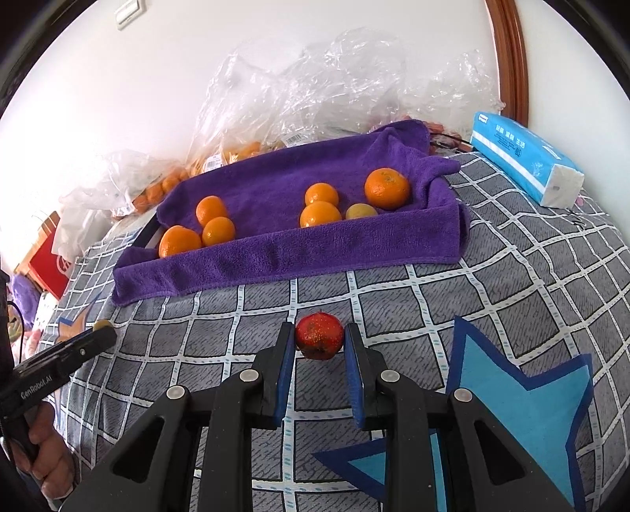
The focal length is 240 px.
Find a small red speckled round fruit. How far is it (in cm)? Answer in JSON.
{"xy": [320, 340], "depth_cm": 10.7}
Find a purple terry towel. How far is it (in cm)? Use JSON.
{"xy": [315, 252], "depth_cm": 16.7}
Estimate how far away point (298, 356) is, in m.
0.14
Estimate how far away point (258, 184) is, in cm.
31.3
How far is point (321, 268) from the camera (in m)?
0.17
